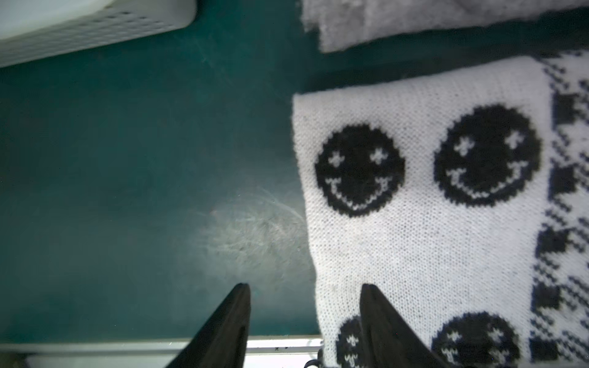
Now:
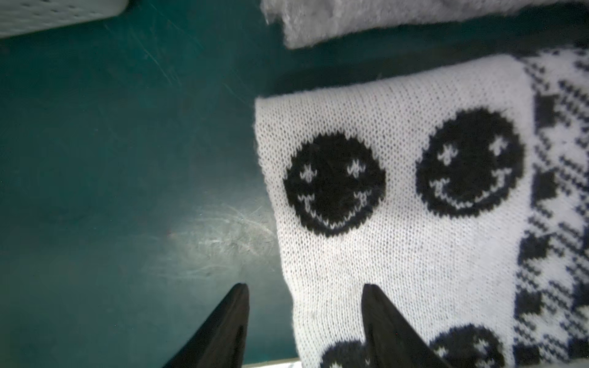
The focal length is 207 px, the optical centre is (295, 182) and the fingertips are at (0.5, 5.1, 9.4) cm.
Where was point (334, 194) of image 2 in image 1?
[358, 178]
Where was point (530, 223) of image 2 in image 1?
[547, 216]
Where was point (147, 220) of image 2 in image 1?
[193, 198]
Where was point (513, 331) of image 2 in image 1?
[529, 324]
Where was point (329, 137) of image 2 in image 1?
[356, 128]
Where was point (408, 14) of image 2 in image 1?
[432, 21]
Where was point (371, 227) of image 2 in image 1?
[390, 211]
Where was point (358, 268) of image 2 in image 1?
[376, 249]
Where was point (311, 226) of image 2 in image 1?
[336, 206]
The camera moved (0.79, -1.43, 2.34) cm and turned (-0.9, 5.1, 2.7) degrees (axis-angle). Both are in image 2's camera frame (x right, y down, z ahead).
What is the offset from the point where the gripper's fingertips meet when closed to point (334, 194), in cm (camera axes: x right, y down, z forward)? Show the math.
In image 1: (358, 178)
Lens distortion: small, but non-square pixels can throw off triangulation
Depth by eye: about 13.7 cm
Right of the camera = (x - centre x) * depth / focal length = (334 - 295) * 13.7 / 207 = 2.6 cm
Down from the camera = (y - centre y) * depth / focal length = (194 - 182) * 13.7 / 207 = 0.8 cm
From the fingertips = (right, down, depth) - fingertips = (2.6, 0.8, 13.7) - (0.5, 5.1, 9.4) = (2.1, -4.3, 4.3) cm
Would the fingertips close on that exact spot? no
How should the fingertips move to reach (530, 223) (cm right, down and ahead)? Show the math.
In image 1: (547, 216)
Lens distortion: small
Corrected for the turn = (547, 216) rotated by (0.9, -5.1, -2.7) degrees = (506, 199)
Shift in x = 506 - 530 = -24 px
Pixels from centre = 506 - 295 = 211 px
Depth = (focal length * move right - pixels from centre * move ahead) / shift = (207 * 0.79 - 211 * 2.34) / (-24) = (163.53 - 493.74) / (-24) = -330.21 / (-24) = 13.8 cm
Right of the camera: about 15.8 cm
Down from the camera: about 2.6 cm
From the fingertips = (right, down, depth) - fingertips = (15.8, 2.6, 13.8) - (0.5, 5.1, 9.4) = (15.3, -2.5, 4.4) cm
Would the fingertips close on that exact spot? no
